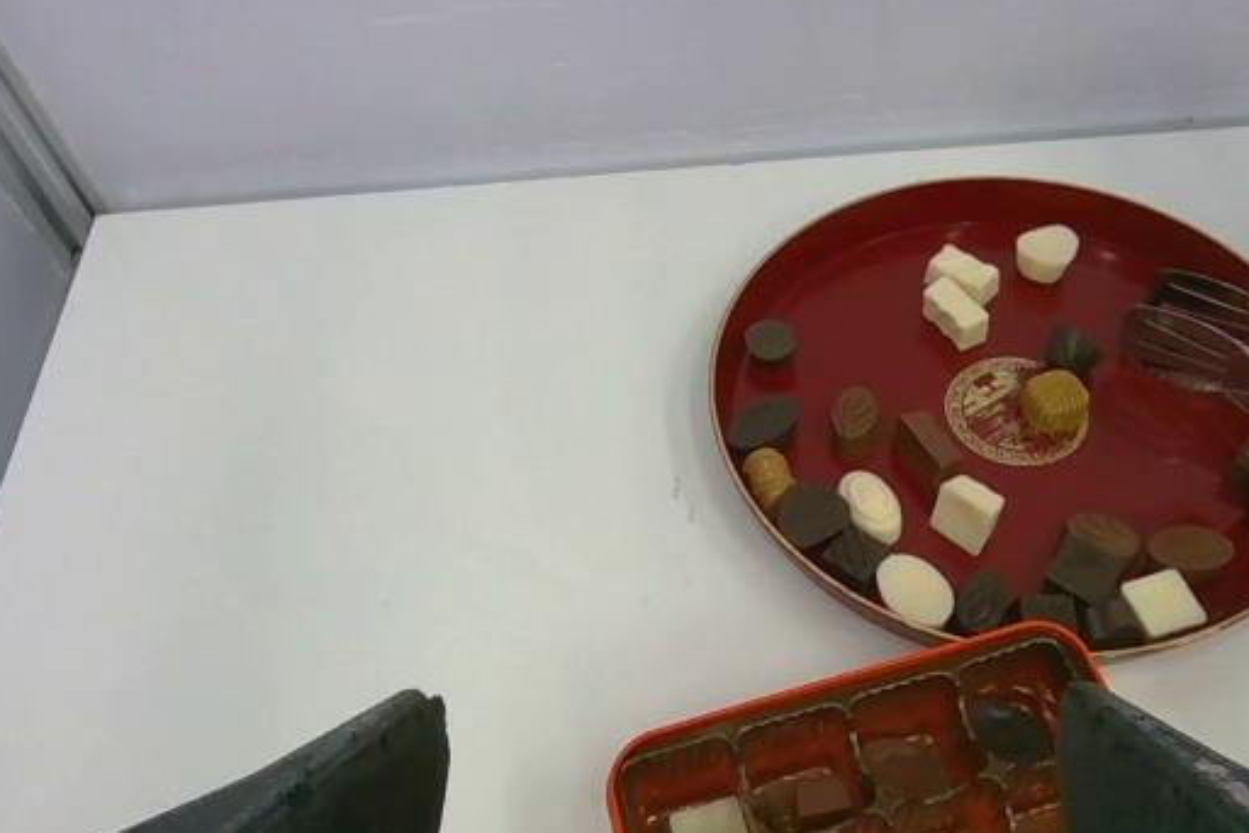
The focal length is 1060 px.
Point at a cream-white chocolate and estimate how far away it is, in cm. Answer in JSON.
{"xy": [863, 488], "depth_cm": 48.3}
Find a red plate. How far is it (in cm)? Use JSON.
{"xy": [833, 281], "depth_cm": 57.1}
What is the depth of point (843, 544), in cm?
46.3
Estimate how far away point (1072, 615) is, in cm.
44.3
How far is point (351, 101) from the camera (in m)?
0.59
